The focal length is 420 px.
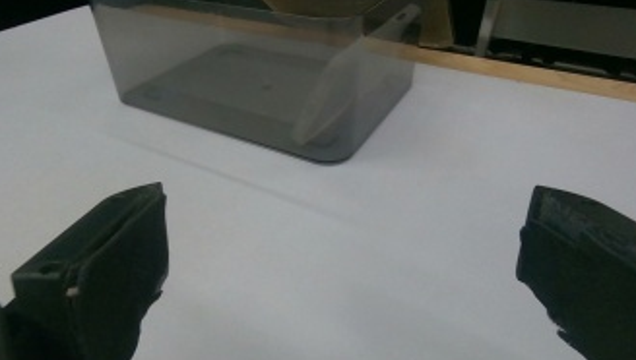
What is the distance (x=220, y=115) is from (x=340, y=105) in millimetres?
99

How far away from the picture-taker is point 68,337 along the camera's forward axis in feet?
0.20

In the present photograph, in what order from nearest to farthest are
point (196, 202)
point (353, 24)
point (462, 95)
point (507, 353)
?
point (507, 353)
point (353, 24)
point (196, 202)
point (462, 95)

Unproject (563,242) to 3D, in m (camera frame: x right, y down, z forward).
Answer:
(0.046, 0.012, 0.081)

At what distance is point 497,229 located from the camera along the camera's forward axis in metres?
0.24

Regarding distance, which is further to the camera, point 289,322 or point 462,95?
point 462,95

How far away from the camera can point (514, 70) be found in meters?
0.47

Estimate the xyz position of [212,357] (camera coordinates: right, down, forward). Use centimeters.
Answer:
(-4.6, 7.7, 18.0)

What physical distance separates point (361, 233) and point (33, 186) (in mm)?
218

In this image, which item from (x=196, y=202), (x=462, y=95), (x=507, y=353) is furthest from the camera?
(x=462, y=95)

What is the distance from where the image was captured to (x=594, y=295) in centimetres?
7.4

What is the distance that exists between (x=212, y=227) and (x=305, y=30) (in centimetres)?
12.5

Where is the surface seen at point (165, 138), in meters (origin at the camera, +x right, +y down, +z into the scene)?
(-0.117, -0.032, 0.319)

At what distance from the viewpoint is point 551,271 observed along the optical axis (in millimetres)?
84

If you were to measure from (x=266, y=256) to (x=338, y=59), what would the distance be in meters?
0.12

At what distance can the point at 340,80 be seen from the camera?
25.1 cm

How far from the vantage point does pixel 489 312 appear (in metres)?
0.20

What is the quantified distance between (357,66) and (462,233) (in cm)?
11.4

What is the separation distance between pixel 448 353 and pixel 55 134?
320mm

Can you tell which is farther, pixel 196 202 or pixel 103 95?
pixel 103 95

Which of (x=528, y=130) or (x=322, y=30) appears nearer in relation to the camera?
(x=322, y=30)

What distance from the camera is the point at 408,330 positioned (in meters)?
0.19

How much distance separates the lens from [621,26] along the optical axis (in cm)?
139.7
